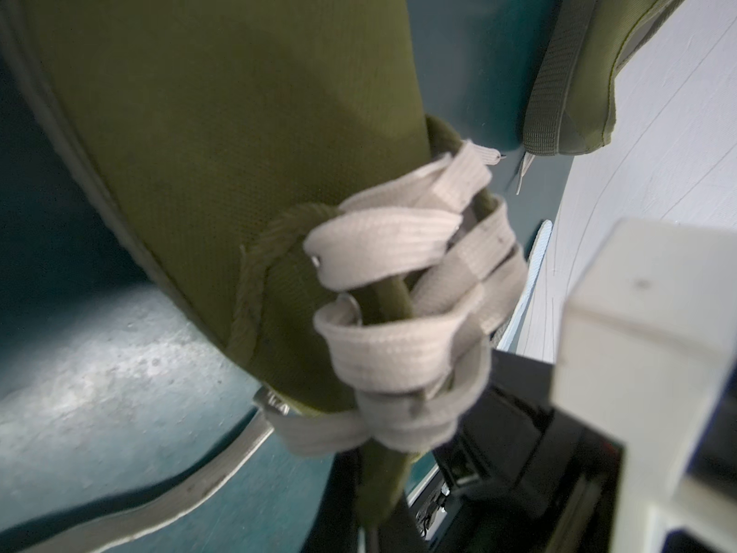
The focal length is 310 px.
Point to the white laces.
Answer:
(381, 229)

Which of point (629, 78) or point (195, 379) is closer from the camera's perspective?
point (195, 379)

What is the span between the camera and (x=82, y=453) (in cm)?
9.4

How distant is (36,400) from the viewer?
0.081 metres

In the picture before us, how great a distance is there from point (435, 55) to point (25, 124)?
16.7 cm

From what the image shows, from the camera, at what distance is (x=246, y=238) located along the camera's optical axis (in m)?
0.071

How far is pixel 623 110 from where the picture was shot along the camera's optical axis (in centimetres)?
48.9

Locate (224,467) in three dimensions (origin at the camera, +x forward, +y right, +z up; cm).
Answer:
(13.4, -6.3, -7.7)

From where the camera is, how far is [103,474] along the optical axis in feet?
0.329

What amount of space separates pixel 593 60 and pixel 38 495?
366 mm

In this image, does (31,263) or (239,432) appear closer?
(31,263)

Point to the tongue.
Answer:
[392,296]

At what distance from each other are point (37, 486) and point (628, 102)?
27.85 inches

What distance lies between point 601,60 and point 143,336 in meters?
0.324

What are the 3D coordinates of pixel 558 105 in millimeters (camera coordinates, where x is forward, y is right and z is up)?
(250, 153, 129)

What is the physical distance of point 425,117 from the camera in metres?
0.081

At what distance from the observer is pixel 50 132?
0.066 m

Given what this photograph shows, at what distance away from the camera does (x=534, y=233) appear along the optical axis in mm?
441
